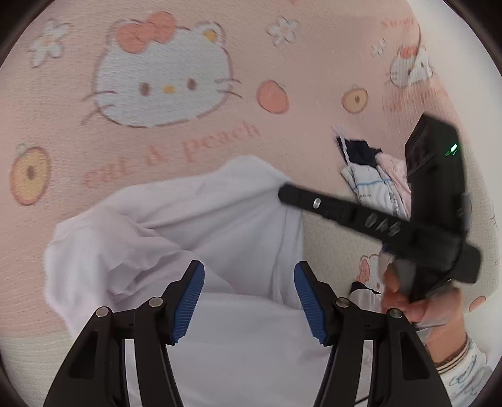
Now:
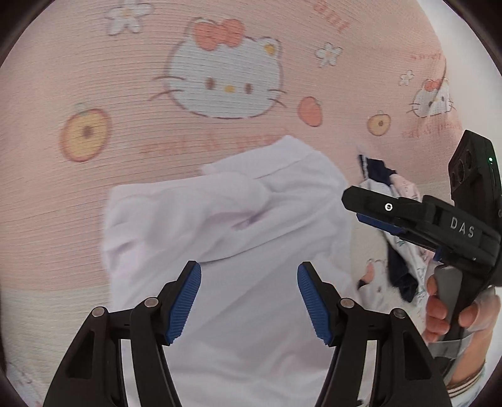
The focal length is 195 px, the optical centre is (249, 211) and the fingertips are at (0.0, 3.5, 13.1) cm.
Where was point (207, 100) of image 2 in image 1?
[145, 109]
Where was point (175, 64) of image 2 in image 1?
[102, 77]
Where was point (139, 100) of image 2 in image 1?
[71, 126]
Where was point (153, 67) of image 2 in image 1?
[80, 87]
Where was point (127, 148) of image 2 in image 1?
[68, 181]
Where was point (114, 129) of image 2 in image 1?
[53, 164]
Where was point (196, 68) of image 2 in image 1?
[126, 76]
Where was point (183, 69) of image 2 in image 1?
[112, 81]
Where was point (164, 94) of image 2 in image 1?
[96, 113]
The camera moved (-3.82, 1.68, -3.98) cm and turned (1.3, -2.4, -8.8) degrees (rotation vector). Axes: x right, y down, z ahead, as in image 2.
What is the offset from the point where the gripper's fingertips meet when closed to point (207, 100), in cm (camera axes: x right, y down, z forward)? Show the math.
Same point in image 1: (145, 109)
Lens distortion: too large to triangulate
Estimated depth ≈ 22.9 cm
Right of the camera ≈ -5.6 cm
Down from the camera ≈ -14.9 cm
Offset = (right, down, depth) − fingertips = (-5.6, -14.9, 22.9) − (0.0, 3.5, 13.1) = (-5.6, -18.4, 9.8) cm
Between the fingers? no
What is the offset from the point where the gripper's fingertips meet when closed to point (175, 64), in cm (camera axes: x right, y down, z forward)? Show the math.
Same point in image 1: (102, 77)
Lens distortion: too large to triangulate
Estimated depth ≈ 17.9 cm
Right of the camera ≈ -9.3 cm
Down from the camera ≈ -18.4 cm
Offset = (right, down, depth) − fingertips = (-9.3, -18.4, 17.9) − (0.0, 3.5, 13.1) = (-9.3, -21.9, 4.8) cm
Between the fingers? no
